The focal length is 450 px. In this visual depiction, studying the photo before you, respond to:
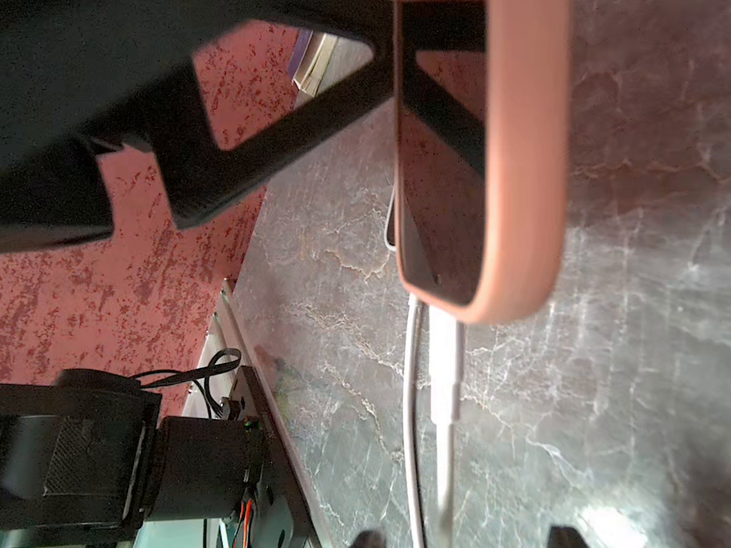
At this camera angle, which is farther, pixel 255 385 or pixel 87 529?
pixel 255 385

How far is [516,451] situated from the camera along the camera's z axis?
14.6 centimetres

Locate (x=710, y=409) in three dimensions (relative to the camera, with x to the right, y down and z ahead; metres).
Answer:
(0.086, 0.032, 0.095)

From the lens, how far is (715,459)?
92mm

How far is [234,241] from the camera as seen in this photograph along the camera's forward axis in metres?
0.614

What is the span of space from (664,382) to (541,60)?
0.318 feet

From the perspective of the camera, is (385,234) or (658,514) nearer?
(658,514)

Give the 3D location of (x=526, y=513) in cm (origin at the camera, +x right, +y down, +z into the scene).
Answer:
(5.3, 7.4, 13.6)

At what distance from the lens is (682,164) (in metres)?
0.115

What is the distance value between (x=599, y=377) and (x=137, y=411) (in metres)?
0.275

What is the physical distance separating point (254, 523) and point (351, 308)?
0.149 m

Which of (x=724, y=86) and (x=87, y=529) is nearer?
(x=724, y=86)

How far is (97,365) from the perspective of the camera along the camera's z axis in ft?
1.991

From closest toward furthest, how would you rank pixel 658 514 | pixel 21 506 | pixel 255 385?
1. pixel 658 514
2. pixel 21 506
3. pixel 255 385

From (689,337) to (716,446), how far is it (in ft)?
0.087

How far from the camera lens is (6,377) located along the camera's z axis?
0.581 meters

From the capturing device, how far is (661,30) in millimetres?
131

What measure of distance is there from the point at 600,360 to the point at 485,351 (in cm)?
5.3

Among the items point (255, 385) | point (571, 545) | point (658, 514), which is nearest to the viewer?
point (571, 545)

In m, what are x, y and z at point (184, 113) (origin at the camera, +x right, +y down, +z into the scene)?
(-0.041, -0.035, 0.121)

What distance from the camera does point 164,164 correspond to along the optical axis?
0.401ft

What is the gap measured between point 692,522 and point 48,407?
0.303 m

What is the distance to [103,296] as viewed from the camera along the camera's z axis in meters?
0.589
